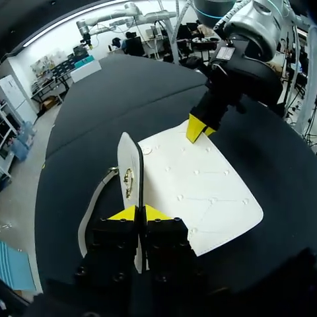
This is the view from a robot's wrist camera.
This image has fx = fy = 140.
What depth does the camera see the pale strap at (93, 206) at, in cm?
23.4 cm
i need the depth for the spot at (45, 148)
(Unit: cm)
195.7 cm
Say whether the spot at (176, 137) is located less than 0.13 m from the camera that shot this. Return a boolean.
false
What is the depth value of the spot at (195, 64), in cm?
14.9 cm
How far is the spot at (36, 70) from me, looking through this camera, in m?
2.709 m
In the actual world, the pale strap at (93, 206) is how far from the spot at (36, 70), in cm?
572.5 cm
